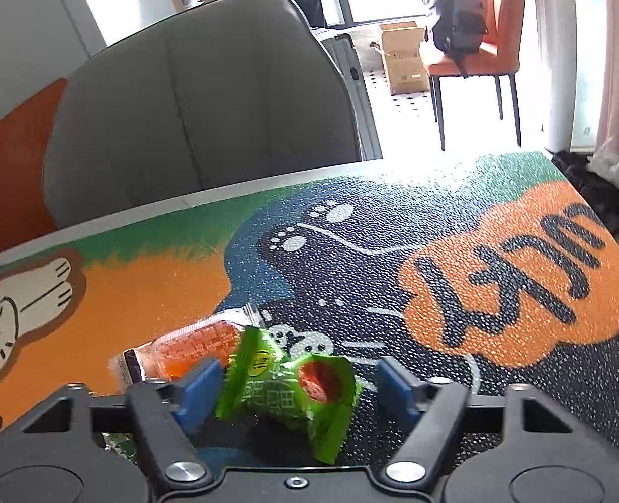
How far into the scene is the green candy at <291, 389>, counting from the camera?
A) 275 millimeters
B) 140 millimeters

B

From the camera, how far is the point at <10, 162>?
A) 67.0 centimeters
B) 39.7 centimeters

A

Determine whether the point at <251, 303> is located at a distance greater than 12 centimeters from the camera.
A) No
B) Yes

B

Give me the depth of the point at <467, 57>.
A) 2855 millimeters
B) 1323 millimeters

B

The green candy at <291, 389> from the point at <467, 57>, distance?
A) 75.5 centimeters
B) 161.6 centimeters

B

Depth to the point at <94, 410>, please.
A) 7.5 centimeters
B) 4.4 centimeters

A

